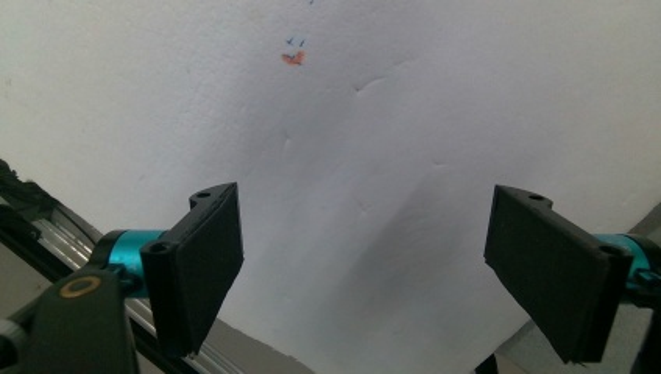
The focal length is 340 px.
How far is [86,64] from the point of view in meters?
0.139

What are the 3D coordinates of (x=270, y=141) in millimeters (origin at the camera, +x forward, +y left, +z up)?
(131, 23, 18)

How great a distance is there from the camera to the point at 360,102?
122 mm

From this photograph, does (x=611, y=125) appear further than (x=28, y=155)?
No

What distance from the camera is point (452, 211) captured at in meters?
0.125

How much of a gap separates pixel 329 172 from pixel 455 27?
0.215 ft

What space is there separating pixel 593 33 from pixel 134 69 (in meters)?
0.164

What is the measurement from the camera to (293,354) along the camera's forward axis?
152 millimetres

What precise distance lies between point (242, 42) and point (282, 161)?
4.6 centimetres

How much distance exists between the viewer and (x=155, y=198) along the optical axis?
14.7 centimetres

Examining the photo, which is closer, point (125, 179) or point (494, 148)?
point (494, 148)

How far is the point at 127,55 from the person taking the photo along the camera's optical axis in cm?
13.5

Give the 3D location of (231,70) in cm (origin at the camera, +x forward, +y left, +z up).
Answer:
(12.8, 3.8, 4.4)

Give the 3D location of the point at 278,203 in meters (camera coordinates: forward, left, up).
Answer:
(0.137, 0.021, -0.006)

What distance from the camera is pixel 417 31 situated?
113 millimetres

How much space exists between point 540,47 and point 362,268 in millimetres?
99

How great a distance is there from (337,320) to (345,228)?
42mm

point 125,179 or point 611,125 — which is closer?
point 611,125

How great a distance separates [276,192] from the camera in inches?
5.35

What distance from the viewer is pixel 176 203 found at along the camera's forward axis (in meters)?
0.146

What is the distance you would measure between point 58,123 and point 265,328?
129 millimetres
